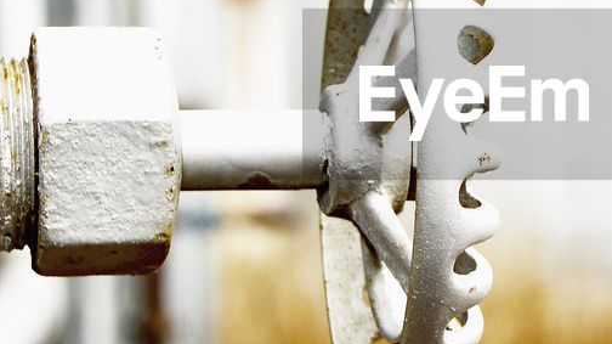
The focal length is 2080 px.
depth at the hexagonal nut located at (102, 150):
353mm
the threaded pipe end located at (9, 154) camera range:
351mm
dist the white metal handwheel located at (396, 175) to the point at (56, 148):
61mm
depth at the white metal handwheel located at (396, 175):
375mm
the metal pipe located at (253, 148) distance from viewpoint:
367mm
